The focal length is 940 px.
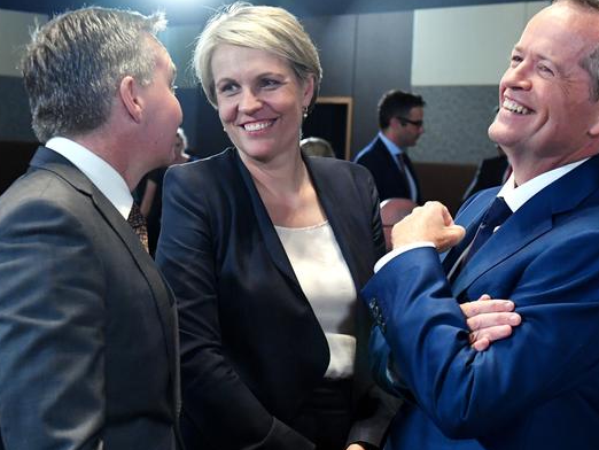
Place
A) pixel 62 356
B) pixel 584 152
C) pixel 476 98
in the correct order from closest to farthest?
pixel 62 356 < pixel 584 152 < pixel 476 98

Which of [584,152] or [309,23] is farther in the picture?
[309,23]

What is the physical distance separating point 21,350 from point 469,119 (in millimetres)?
7137

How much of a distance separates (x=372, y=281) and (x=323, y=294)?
18.1 inches

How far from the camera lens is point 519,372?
4.61 feet

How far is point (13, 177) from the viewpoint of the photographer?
1048cm

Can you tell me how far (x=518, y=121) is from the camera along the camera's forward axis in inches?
64.2

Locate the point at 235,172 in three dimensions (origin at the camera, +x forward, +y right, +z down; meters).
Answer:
(2.13, -0.14, -0.12)

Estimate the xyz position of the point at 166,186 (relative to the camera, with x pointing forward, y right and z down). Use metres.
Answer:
(2.07, -0.29, -0.08)

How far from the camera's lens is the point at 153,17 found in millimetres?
1753

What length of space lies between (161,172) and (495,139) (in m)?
5.24

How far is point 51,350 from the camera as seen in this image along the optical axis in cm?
134

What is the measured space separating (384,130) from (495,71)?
1.35 m

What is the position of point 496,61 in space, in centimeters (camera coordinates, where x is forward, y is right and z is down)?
(792, 165, -137)

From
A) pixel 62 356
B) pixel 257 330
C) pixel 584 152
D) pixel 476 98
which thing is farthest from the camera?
pixel 476 98

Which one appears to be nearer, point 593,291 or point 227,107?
point 593,291

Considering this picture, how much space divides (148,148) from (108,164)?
0.28 feet

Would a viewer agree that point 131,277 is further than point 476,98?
No

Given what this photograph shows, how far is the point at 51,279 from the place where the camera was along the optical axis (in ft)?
4.44

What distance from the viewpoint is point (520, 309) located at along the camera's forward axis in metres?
1.46

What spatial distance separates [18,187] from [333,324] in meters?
0.85

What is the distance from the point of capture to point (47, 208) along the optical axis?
4.56 ft

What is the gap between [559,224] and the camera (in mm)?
1538
